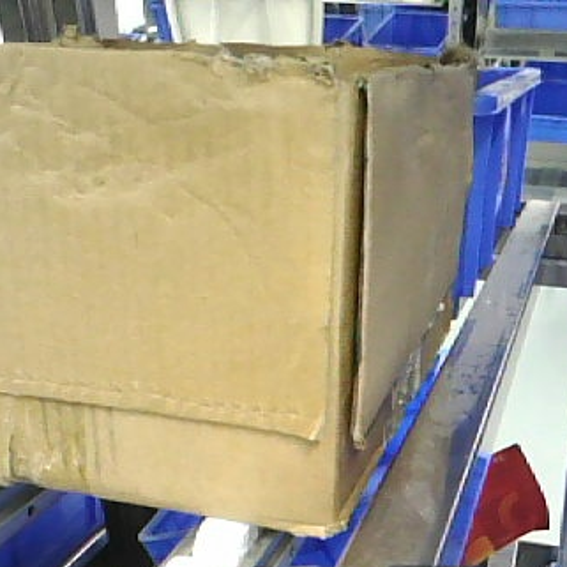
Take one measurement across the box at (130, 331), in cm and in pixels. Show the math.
Physical size ≈ 19.7 cm
Endpoints: (126, 501), (138, 47)
Size in pixels = √((138 - 126)² + (501 - 47)²) = 454 px
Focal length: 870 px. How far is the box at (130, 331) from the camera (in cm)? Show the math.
Distance from the camera = focal length × physical size / size in pixels = 870 × 19.7 / 454 = 37.8 cm
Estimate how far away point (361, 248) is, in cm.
34.2
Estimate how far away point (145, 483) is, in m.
0.397
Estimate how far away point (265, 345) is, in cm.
35.2
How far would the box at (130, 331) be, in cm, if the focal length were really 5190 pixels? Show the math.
Distance from the camera = focal length × physical size / size in pixels = 5190 × 19.7 / 454 = 225.2 cm
